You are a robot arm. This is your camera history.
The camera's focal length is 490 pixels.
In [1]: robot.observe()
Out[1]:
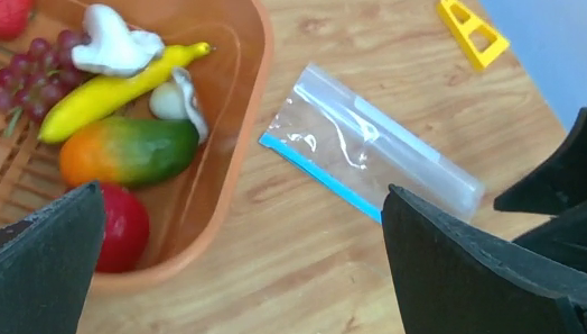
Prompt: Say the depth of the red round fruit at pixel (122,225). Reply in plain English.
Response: 34.4 centimetres, roughly.

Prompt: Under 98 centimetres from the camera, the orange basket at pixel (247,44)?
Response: Yep

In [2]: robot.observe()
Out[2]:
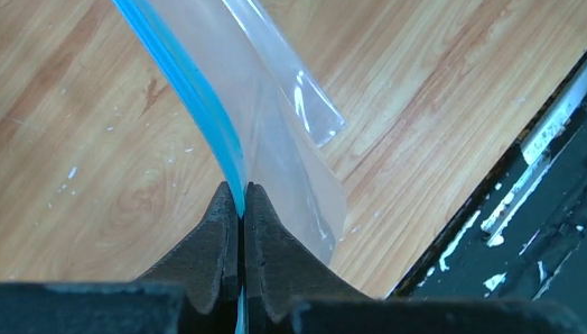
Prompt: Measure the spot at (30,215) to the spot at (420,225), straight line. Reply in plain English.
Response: roughly 25.8 centimetres

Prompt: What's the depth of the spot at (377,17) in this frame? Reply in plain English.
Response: I'd estimate 32.0 centimetres.

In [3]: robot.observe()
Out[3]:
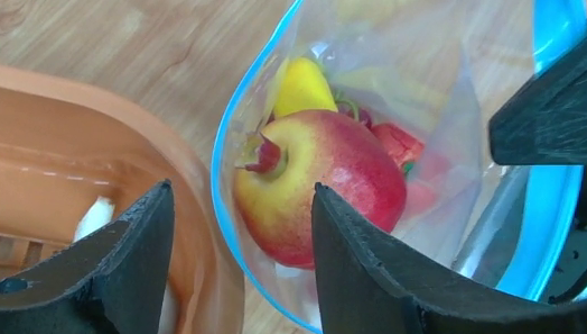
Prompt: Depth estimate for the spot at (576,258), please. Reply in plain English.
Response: 39.0 centimetres, roughly.

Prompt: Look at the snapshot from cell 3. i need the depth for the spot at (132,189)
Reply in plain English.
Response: 31.3 centimetres or so.

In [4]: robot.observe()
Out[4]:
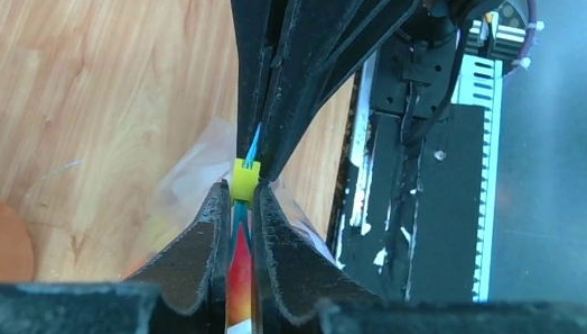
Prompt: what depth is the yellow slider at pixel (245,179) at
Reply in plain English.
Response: Roughly 14.1 centimetres from the viewpoint.

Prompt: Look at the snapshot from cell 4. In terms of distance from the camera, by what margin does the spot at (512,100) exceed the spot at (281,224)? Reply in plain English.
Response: The spot at (512,100) is farther by 35.5 centimetres.

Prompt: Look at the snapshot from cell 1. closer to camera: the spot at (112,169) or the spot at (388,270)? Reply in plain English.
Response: That would be the spot at (112,169).

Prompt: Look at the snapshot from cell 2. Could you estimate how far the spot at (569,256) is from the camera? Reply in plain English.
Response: Looks like 33.1 centimetres.

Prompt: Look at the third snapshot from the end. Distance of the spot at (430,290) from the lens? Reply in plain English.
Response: I'd say 32.9 centimetres.

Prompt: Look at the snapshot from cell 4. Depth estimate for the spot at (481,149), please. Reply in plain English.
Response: The depth is 44.8 centimetres.

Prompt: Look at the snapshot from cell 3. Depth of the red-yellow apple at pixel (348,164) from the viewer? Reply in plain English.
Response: Looks like 19.2 centimetres.

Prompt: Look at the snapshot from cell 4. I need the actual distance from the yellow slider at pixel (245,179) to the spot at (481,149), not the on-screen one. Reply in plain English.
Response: ~35.7 centimetres

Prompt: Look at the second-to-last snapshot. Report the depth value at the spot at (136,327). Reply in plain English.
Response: Its depth is about 9.4 centimetres.

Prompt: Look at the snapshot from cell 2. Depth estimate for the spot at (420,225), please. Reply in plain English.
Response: It's roughly 32.7 centimetres from the lens.

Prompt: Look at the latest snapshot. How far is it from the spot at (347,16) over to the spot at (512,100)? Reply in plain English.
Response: Estimated: 40.1 centimetres.

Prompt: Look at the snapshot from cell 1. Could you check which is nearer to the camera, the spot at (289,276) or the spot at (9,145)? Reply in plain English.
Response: The spot at (9,145), it seems.

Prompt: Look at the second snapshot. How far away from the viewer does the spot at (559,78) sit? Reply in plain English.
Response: I'd say 32.9 centimetres.

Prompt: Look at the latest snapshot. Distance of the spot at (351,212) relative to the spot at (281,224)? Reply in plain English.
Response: roughly 32.2 centimetres

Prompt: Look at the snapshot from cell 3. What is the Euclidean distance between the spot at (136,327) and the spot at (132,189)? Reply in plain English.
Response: They're about 23.2 centimetres apart.

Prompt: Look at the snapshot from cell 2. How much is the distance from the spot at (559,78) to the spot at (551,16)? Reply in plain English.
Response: Straight line: 4.1 centimetres.

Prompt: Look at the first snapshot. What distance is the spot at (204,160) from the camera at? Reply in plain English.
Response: Close to 41.3 centimetres.

